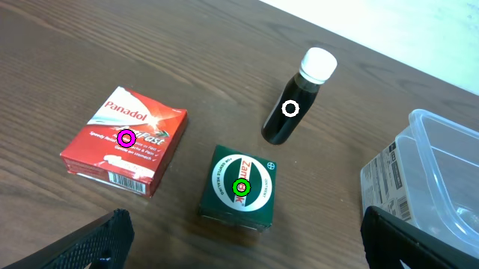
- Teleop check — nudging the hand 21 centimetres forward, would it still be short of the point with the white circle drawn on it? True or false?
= False.
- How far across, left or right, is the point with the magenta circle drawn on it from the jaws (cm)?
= 9.6 to the left
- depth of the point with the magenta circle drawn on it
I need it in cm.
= 20.4
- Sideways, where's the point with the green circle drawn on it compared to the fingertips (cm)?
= 0.1 to the right
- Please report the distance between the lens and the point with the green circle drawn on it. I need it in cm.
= 21.3
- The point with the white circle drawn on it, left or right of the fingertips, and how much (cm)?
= 5.1 to the right
